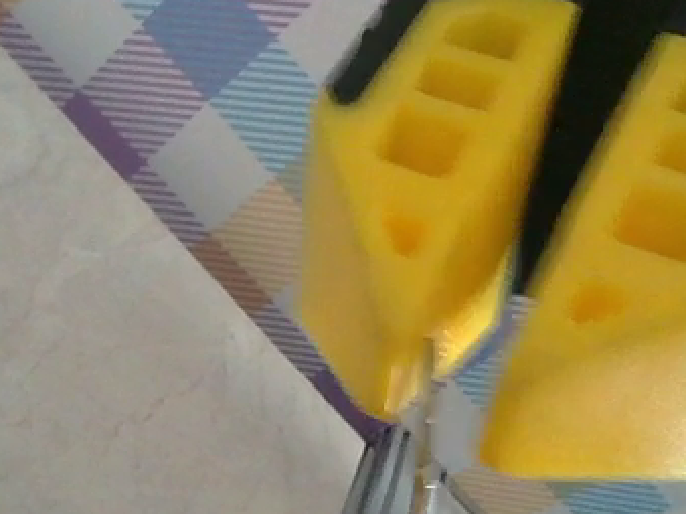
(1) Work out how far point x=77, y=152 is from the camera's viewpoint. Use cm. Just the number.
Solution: 67.0
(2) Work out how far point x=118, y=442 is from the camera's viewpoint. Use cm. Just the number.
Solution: 51.6
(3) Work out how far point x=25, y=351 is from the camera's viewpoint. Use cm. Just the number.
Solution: 50.5
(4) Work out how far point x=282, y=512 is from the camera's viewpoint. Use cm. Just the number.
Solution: 59.2
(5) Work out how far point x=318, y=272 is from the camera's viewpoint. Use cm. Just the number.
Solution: 10.1
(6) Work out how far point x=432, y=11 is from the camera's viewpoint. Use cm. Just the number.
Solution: 11.3
